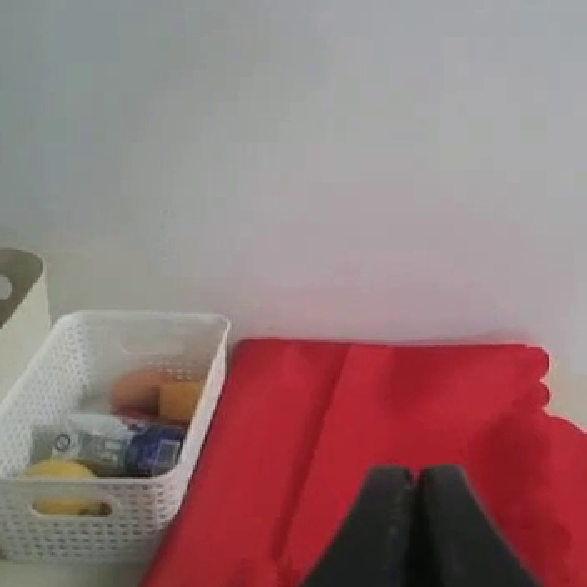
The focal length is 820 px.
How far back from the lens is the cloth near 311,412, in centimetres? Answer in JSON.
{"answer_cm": 72}
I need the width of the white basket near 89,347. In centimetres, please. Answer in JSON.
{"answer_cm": 16}
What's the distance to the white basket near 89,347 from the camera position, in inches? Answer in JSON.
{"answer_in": 29}
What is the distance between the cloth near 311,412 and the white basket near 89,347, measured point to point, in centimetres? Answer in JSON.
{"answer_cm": 21}
